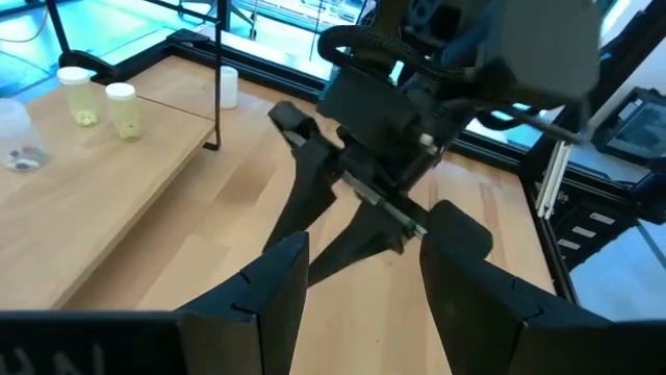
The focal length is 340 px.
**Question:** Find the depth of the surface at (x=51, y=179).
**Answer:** ~33cm

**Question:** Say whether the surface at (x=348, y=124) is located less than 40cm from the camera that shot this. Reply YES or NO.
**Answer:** YES

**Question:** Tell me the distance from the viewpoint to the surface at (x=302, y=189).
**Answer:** ~25cm

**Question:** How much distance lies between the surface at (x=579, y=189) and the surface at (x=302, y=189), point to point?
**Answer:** ~66cm

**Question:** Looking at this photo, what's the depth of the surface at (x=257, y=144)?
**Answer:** ~52cm

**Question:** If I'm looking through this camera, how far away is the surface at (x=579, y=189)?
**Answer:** ~67cm

